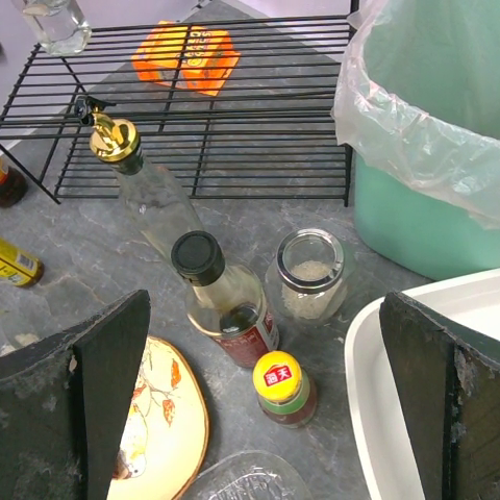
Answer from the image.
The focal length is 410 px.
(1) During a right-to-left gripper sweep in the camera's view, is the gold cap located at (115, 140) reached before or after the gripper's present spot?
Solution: after
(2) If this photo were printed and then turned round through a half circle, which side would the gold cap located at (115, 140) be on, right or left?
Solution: right
